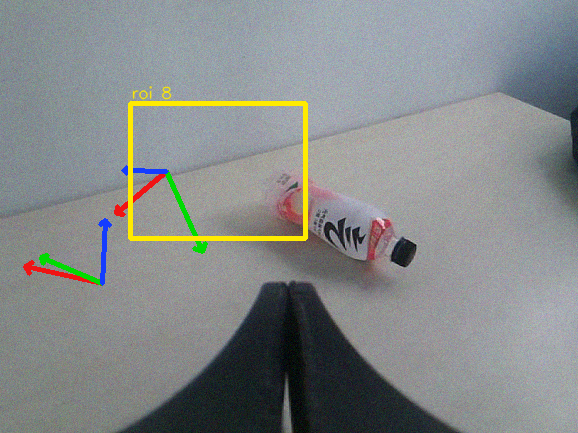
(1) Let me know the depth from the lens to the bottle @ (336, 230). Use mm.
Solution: Roughly 514 millimeters.
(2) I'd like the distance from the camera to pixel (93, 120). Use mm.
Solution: Roughly 580 millimeters.
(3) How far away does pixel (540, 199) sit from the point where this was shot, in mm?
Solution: Roughly 655 millimeters.
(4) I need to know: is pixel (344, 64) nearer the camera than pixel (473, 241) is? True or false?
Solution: False.
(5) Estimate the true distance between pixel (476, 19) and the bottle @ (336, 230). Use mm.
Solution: Roughly 568 millimeters.
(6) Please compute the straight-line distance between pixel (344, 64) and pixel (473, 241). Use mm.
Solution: Roughly 350 millimeters.
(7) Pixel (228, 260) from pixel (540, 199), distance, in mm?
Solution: Roughly 462 millimeters.
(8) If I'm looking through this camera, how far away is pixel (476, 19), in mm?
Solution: Roughly 832 millimeters.
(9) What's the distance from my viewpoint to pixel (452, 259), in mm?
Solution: Roughly 545 millimeters.
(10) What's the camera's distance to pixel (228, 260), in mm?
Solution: Roughly 530 millimeters.
